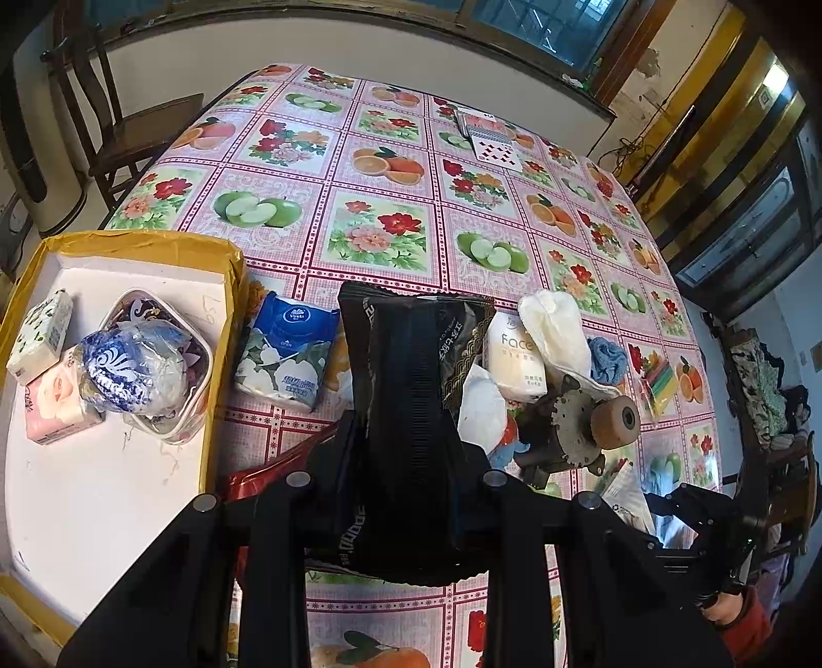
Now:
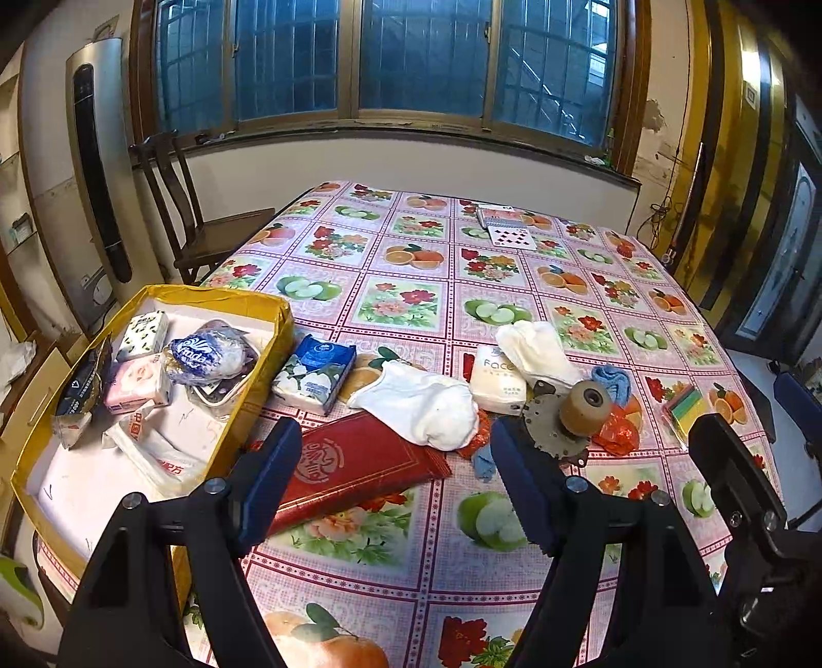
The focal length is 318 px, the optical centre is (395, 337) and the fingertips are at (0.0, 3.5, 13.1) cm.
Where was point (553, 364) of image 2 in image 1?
[573, 350]
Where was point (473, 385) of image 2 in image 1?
[494, 373]
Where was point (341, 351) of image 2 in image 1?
[321, 319]
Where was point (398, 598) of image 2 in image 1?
[427, 606]
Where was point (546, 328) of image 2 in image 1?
[566, 301]
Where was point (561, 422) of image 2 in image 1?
[590, 433]
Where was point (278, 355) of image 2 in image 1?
[236, 333]
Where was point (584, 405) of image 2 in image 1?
[622, 429]
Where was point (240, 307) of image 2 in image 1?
[168, 254]
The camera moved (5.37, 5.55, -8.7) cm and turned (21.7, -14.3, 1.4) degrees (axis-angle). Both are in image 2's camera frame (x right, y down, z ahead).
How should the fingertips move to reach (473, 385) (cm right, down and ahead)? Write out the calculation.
In image 1: (494, 373)
Lens distortion: small
Without the rotation = (494, 373) rotated by (-21.7, 14.3, -1.4) degrees = (616, 518)
Shift in x = 616 − 473 = 143 px
Pixels from centre = 616 − 395 = 221 px
Depth = (focal length × move right − pixels from centre × move ahead) ÷ shift = (318 × 5.37 − 221 × (-8.7)) ÷ 143 = (1707.66 − (-1922.7)) ÷ 143 = 3630.36 ÷ 143 = 25.4 cm
Right of the camera ≈ 6.4 cm
Down from the camera ≈ 4.0 cm
Offset = (right, down, depth) − fingertips = (6.4, 4.0, 25.4) − (0.0, 3.5, 13.1) = (6.4, 0.5, 12.3) cm
Between the fingers? no
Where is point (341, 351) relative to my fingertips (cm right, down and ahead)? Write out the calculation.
In image 1: (321, 319)
Lens distortion: small
Without the rotation = (321, 319) rotated by (-21.7, 14.3, -1.4) degrees = (402, 444)
Shift in y = 444 − 351 = 93 px
Pixels from centre = 444 − 337 = 107 px
Depth = (focal length × move down − pixels from centre × move ahead) ÷ shift = (318 × 5.55 − 107 × (-8.7)) ÷ 93 = (1764.9 − (-930.9)) ÷ 93 = 2695.8 ÷ 93 = 29.0 cm
Right of the camera = (x − centre x) × depth ÷ focal length = (341 − 395) × 29.0 ÷ 318 = -4.9 cm
Down from the camera = (y − centre y) × depth ÷ focal length = (351 − 337) × 29.0 ÷ 318 = 1.3 cm
Offset = (right, down, depth) − fingertips = (-4.9, 1.3, 29.0) − (0.0, 3.5, 13.1) = (-4.9, -2.2, 15.9) cm
Between the fingers? no
